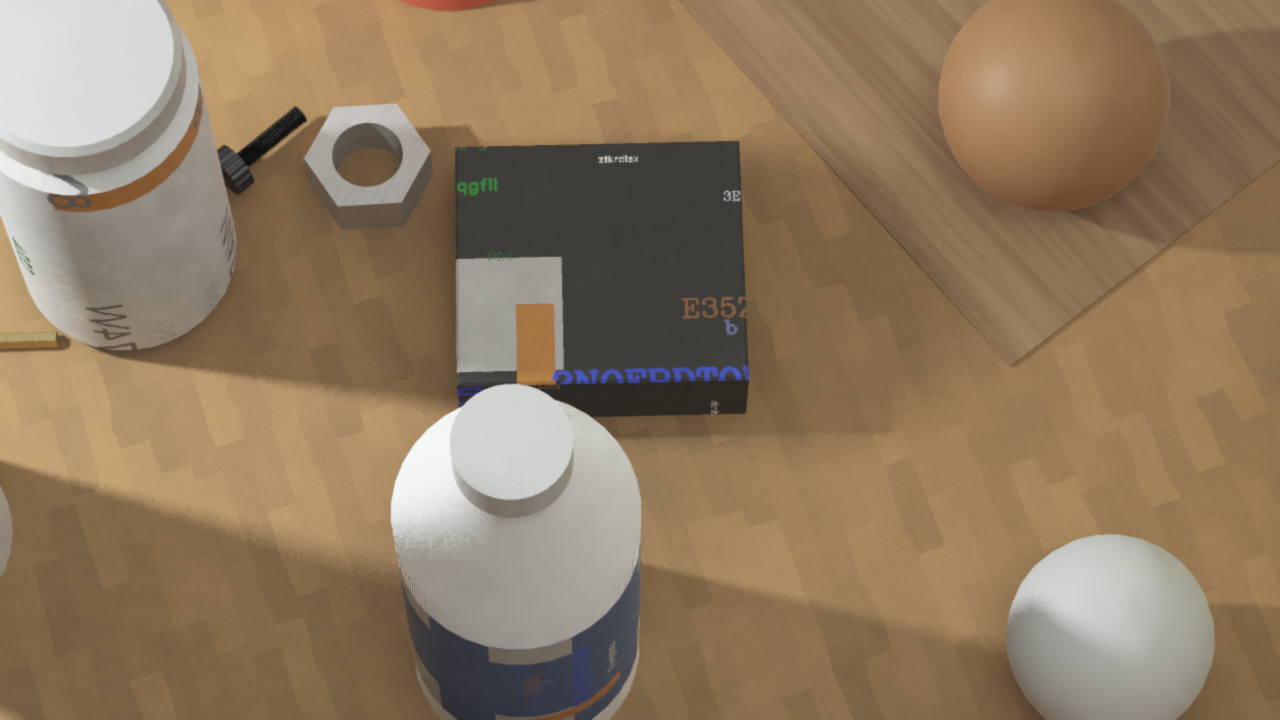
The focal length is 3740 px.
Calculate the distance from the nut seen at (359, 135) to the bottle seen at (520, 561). The Euclidean distance from the nut seen at (359, 135) to the bottle seen at (520, 561) measures 22.0 centimetres.
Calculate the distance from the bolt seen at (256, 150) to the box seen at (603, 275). The Euclidean distance from the bolt seen at (256, 150) to the box seen at (603, 275) measures 11.5 centimetres.
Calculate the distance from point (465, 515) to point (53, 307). The Euclidean distance from point (465, 515) to point (53, 307) measures 19.9 centimetres.
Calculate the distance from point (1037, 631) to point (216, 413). The Euclidean distance from point (1037, 631) to point (216, 413) measures 24.8 centimetres.
